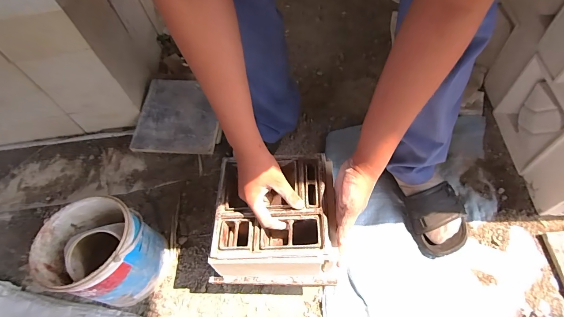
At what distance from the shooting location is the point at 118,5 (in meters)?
0.910

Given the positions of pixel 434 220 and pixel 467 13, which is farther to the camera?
pixel 434 220

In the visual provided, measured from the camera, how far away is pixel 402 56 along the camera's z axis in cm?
36.6

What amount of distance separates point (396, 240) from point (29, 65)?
3.123 ft

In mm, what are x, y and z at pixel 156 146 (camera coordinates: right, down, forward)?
(-348, -34, 850)

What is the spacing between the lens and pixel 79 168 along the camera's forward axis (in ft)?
3.070

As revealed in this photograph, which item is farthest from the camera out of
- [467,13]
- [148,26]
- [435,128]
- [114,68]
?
[148,26]

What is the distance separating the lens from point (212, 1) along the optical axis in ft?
1.202

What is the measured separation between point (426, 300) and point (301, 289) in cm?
26.0

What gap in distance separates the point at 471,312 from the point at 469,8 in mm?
571

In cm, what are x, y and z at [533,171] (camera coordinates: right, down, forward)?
(57.3, 2.9, 65.2)

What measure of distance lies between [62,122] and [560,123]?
126.5cm

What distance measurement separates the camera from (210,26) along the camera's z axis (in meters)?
0.378

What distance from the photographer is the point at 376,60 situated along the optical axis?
995 mm

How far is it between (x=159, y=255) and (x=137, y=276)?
0.067 m

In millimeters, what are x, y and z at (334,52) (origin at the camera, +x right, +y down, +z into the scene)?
(191, -382, 1065)

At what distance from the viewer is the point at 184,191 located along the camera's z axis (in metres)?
0.820

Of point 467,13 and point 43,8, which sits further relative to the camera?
point 43,8

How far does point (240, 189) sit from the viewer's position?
49.2 centimetres

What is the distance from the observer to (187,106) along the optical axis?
0.904m

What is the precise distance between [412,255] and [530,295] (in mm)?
230

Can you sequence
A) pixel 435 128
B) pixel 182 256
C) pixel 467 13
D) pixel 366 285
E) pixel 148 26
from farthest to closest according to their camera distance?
pixel 148 26 → pixel 182 256 → pixel 366 285 → pixel 435 128 → pixel 467 13

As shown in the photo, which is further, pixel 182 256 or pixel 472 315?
pixel 182 256
